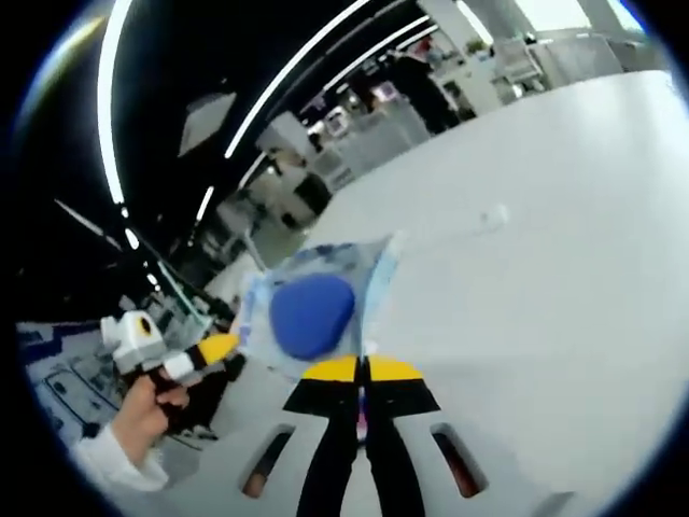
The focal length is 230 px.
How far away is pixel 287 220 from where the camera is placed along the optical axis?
4.347 meters

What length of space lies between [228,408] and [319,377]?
62.8cm

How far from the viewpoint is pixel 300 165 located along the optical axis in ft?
10.358

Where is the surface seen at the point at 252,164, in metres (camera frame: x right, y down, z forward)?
(-2.085, -1.789, 4.044)

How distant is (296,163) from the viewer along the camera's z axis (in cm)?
313.6

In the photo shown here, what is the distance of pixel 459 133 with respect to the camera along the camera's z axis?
2.150ft

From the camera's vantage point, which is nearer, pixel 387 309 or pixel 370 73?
pixel 387 309

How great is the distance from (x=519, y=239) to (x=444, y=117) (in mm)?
2545

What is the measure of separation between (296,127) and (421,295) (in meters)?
4.275

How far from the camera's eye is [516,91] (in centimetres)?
178.1

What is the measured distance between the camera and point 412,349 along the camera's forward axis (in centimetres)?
28.0

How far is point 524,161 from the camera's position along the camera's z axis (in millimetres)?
349

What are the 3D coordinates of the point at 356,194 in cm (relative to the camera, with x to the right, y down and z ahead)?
(0.5, -23.2, 89.2)

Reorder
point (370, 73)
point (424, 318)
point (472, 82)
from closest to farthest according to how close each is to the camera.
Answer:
point (424, 318)
point (472, 82)
point (370, 73)

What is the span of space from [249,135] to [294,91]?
4.040 ft

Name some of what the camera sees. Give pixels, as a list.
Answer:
- bag (311, 307)

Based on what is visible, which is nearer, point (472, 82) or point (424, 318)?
point (424, 318)

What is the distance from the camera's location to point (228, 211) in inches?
165.29
